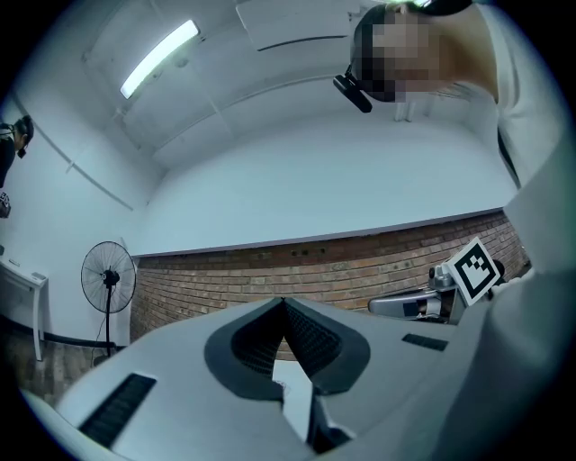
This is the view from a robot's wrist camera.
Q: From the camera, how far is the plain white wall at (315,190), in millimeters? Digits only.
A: 981
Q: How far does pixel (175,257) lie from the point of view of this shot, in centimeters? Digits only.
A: 127.8
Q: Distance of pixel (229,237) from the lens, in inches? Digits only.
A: 38.8
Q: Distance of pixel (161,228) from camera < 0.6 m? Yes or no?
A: no
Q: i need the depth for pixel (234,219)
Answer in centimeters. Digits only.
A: 105.5
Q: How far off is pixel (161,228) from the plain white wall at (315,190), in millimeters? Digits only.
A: 1864
